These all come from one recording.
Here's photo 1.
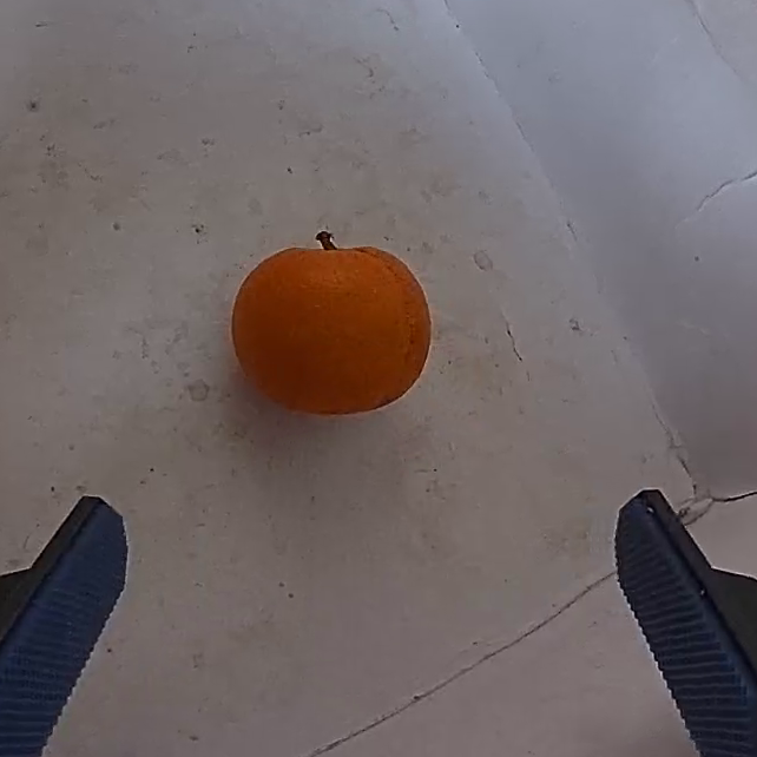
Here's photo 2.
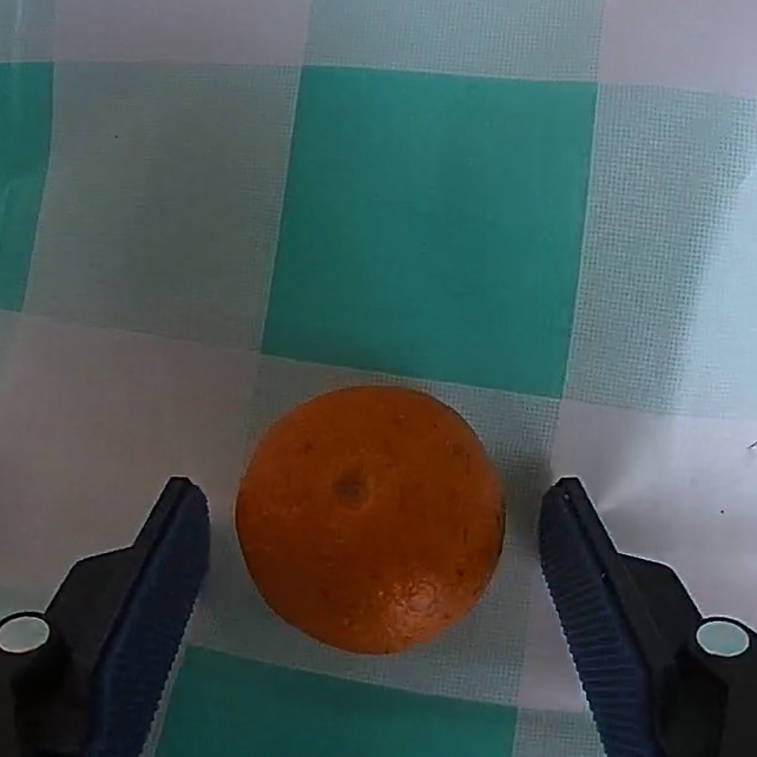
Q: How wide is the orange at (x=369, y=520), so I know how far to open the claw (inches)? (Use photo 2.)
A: about 1.5 inches
